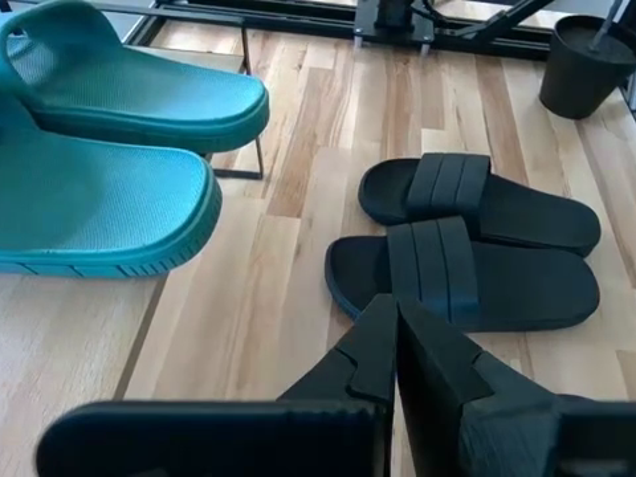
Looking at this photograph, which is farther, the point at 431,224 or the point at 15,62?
the point at 431,224

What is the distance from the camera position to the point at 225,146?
0.287 m

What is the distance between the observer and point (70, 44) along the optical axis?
325 mm

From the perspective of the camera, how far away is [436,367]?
0.218ft

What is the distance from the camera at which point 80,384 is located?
357 millimetres

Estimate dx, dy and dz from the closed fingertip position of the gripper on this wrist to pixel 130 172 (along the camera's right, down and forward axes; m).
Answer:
(-0.124, -0.056, 0.140)

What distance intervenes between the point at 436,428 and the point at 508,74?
68.2 centimetres

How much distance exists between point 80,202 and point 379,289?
24.0cm

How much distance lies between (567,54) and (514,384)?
586 mm

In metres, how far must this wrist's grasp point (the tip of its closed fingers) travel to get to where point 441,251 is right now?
0.267

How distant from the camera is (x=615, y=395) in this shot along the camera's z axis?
1.131 ft

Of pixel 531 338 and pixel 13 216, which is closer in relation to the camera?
pixel 13 216

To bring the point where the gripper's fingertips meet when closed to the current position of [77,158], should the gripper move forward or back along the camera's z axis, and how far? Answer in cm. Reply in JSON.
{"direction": "forward", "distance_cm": 15.1}

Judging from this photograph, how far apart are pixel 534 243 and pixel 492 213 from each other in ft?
0.168

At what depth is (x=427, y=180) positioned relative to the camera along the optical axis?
17.22 inches

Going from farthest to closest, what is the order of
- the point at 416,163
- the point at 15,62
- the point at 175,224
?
1. the point at 416,163
2. the point at 15,62
3. the point at 175,224

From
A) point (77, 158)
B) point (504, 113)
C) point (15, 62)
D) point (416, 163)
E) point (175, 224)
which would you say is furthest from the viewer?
point (504, 113)

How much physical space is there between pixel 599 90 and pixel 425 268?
383mm

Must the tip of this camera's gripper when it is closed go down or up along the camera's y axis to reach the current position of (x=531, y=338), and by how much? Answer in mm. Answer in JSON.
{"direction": "down", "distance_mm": 72}

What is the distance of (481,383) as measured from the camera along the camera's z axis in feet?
0.195

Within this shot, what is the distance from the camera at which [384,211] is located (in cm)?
43.9

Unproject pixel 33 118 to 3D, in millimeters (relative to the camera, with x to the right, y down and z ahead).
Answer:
(-172, -73, 279)

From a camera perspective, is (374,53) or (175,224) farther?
(374,53)

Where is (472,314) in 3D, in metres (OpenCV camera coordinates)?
(0.128, 0.063, 0.344)

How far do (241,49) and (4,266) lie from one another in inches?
20.12

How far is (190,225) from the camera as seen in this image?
0.722 feet

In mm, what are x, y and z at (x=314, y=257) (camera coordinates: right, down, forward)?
(-2, 19, 427)
